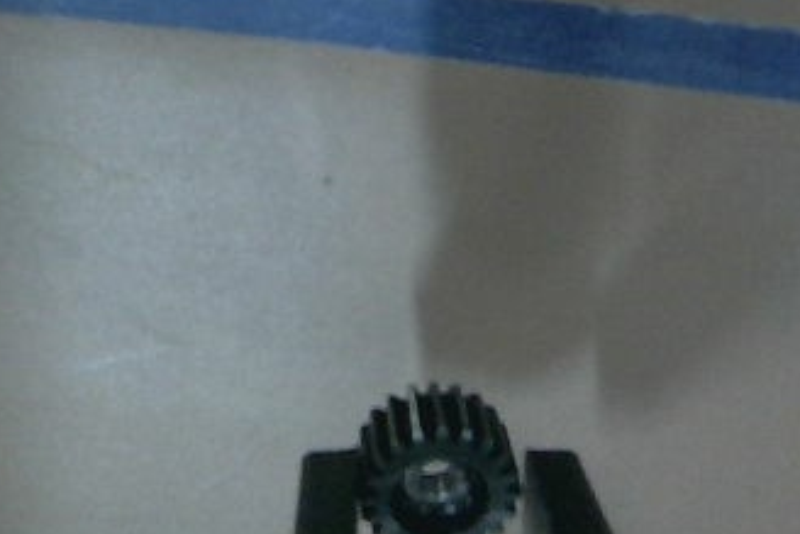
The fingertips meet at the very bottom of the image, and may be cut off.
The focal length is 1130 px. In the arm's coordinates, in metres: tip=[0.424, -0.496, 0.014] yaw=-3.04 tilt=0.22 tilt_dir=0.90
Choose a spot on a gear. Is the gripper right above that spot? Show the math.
Gear: pixel (440, 474)
Where the gripper would land: (439, 522)
Offset right in the picture ≈ 0.000 m
Offset up in the picture ≈ 0.009 m
Picture right, in the arm's axes = (cos(yaw), sin(yaw)) = (cos(-3.04), sin(-3.04)) = (-0.995, -0.101)
Picture up, in the arm's axes = (-sin(yaw), cos(yaw)) = (0.101, -0.995)
Move = offset right × picture right + offset up × picture up = 0.000 × (-0.995, -0.101) + 0.009 × (0.101, -0.995) = (0.001, -0.009) m
New position = tip + move = (0.424, -0.496) + (0.001, -0.009) = (0.425, -0.505) m
Distance to move = √(0.001² + (-0.009)²) = 0.009 m
Lined up (within 0.02 m)? 0.009 < 0.02, so yes
